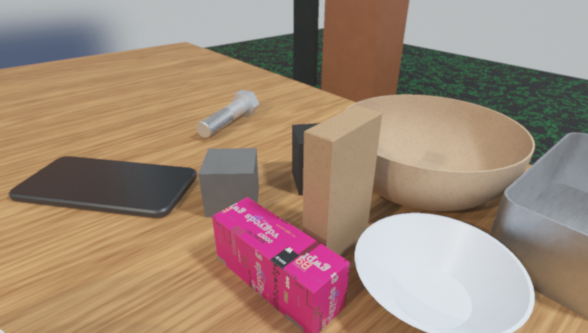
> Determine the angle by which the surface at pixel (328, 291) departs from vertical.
0°
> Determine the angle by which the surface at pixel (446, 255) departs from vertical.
43°
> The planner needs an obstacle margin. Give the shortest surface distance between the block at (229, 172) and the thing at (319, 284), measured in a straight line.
2.7 cm
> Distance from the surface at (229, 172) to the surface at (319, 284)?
12.7 cm
